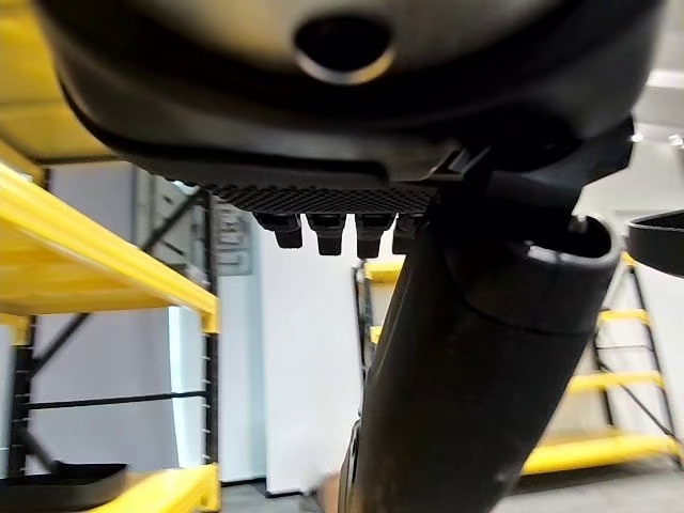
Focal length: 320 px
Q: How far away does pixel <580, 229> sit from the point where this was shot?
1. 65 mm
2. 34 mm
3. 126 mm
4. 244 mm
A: 1
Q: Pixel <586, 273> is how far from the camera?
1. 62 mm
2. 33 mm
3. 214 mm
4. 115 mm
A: 1
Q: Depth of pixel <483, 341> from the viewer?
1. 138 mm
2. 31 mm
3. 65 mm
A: 3
